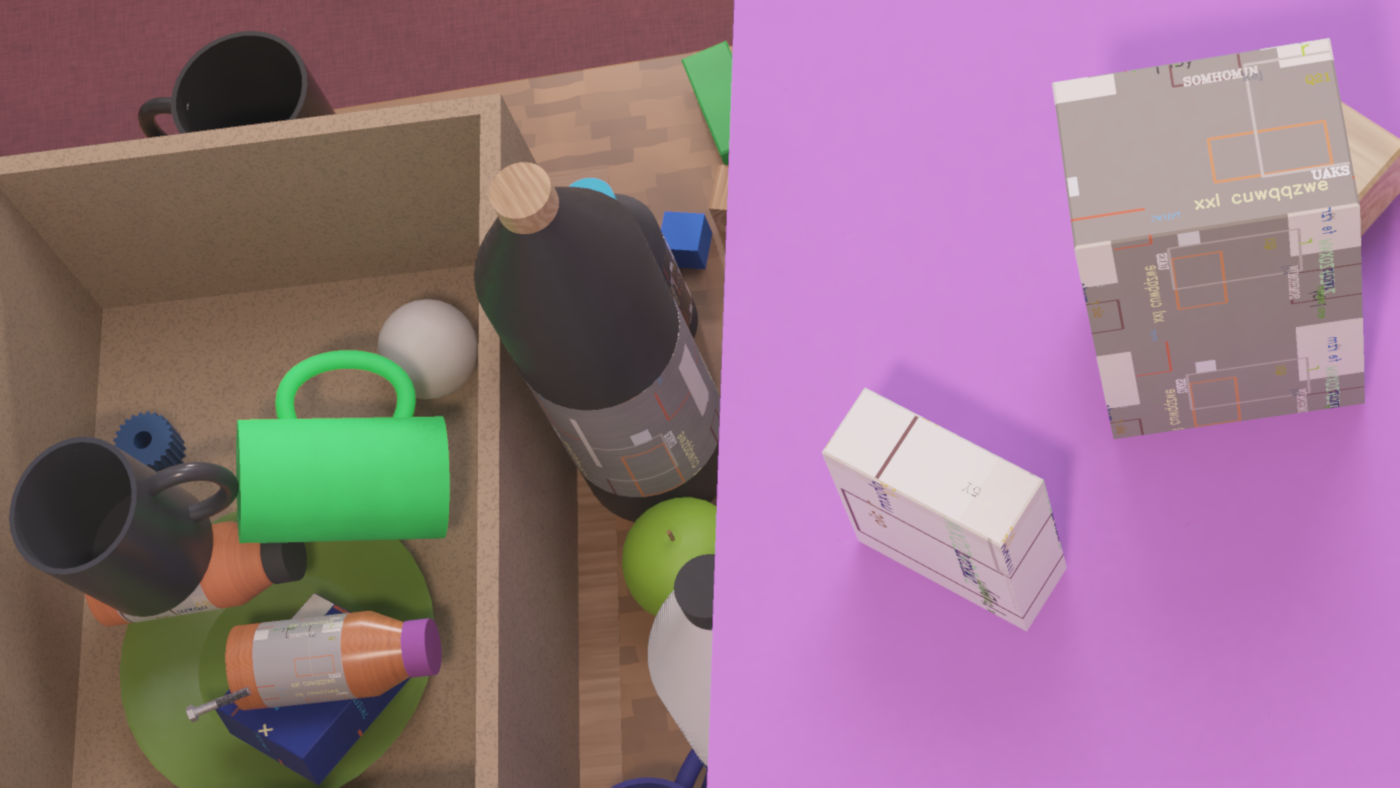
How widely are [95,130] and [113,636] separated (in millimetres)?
1045

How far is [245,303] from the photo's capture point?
72.24 inches

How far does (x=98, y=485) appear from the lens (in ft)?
5.512

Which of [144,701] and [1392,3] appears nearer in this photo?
[1392,3]

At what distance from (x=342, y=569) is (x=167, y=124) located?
3.461 feet

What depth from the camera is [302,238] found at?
177.9cm

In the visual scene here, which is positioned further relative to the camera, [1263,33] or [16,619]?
[16,619]

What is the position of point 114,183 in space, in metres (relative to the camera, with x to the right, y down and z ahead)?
(-0.323, -0.116, 1.716)

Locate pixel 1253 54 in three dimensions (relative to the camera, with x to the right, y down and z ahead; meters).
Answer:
(0.178, -0.109, 1.001)

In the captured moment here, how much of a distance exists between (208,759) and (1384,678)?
2.692 feet

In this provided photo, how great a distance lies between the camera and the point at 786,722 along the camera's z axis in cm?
110.1

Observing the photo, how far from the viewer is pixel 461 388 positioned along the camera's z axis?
5.846 ft

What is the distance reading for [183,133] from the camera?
1.769 m

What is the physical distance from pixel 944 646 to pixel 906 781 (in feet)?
0.168

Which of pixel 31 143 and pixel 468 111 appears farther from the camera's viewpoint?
pixel 31 143

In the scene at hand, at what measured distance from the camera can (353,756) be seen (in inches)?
66.22

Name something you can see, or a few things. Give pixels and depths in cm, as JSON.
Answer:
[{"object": "bolt", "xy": [216, 704], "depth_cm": 163.1}, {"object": "block", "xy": [687, 238], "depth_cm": 177.0}]

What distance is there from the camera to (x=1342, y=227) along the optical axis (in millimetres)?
985
